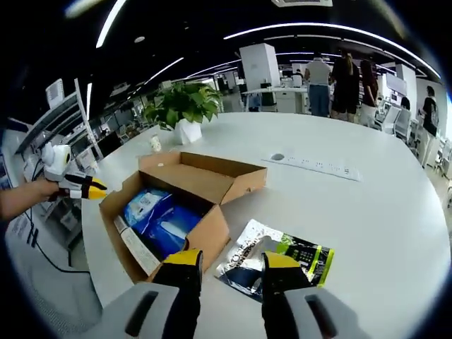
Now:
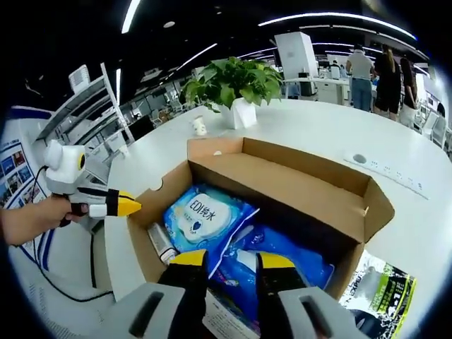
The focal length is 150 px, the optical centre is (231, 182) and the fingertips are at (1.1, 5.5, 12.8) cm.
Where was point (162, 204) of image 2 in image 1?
[123, 201]
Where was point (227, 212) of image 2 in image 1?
[157, 199]
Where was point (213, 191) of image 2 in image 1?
[155, 190]
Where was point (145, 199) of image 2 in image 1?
[111, 197]
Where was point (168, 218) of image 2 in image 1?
[126, 211]
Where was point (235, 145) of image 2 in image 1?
[174, 158]
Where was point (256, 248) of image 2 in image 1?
[171, 219]
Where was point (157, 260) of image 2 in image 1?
[119, 236]
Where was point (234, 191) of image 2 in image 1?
[165, 188]
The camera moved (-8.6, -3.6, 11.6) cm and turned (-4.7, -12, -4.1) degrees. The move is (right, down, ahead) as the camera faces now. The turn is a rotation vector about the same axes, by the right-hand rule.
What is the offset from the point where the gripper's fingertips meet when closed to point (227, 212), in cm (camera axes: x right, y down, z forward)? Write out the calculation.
Match in image 1: (157, 199)
Lens distortion: too large to triangulate
Depth ≈ 18.8 cm
Right of the camera = (x - centre x) · depth / focal length = (227 - 231) · 18.8 / 150 = -0.5 cm
Down from the camera = (y - centre y) · depth / focal length = (212 - 182) · 18.8 / 150 = 3.8 cm
Offset = (right, down, depth) - fingertips = (-0.5, 3.8, 18.8) - (1.1, 5.5, 12.8) = (-1.6, -1.7, 6.0) cm
If I closed now, would that point be between the fingertips? no
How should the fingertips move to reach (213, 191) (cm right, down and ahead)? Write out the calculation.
Match in image 1: (155, 190)
Lens distortion: too large to triangulate
Depth ≈ 24.3 cm
Right of the camera = (x - centre x) · depth / focal length = (213 - 231) · 24.3 / 150 = -2.9 cm
Down from the camera = (y - centre y) · depth / focal length = (191 - 182) · 24.3 / 150 = 1.5 cm
Offset = (right, down, depth) - fingertips = (-2.9, 1.5, 24.3) - (1.1, 5.5, 12.8) = (-4.0, -4.0, 11.5) cm
If I closed now, would that point be between the fingertips? no
